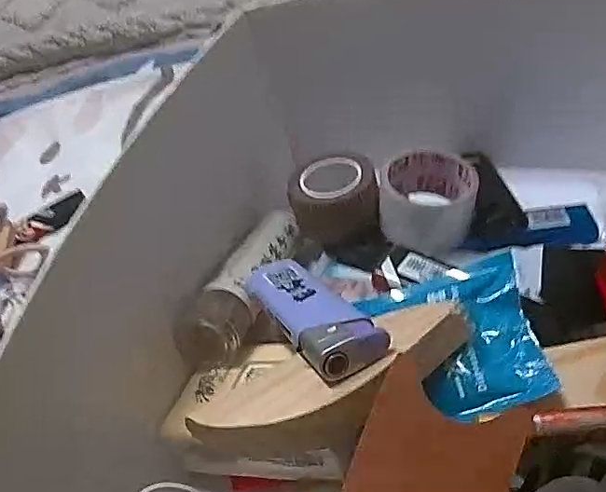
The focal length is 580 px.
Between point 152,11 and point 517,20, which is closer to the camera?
point 517,20

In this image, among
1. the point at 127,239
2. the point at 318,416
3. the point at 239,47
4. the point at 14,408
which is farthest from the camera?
the point at 239,47

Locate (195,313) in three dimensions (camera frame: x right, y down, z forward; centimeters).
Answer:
(-4.3, 2.6, 22.5)

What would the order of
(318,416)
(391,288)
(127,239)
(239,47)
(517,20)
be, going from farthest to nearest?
(239,47), (517,20), (391,288), (127,239), (318,416)

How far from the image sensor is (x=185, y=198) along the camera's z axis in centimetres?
23.5

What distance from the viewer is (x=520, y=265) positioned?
0.697 feet

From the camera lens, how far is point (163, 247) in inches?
8.57

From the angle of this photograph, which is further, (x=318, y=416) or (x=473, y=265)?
(x=473, y=265)

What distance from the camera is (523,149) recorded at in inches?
11.81

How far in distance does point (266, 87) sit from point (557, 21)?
15.2cm

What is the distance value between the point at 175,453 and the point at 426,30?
0.225 m

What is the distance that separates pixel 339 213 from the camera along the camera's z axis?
0.865ft

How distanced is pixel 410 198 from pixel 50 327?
169 millimetres

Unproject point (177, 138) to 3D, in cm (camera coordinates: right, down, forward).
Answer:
(-5.1, -4.5, 22.9)

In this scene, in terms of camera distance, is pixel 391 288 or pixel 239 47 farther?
pixel 239 47

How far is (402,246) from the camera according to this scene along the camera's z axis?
0.800ft

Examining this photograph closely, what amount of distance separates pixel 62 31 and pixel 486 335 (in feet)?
2.239

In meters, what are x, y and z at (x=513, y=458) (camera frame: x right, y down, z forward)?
(0.057, 0.057, 0.142)

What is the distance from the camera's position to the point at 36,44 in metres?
0.676

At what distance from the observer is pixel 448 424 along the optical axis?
15.2 cm

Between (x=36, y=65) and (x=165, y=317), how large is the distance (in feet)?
2.086

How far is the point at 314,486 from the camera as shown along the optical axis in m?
0.189

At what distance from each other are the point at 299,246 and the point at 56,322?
0.461 ft
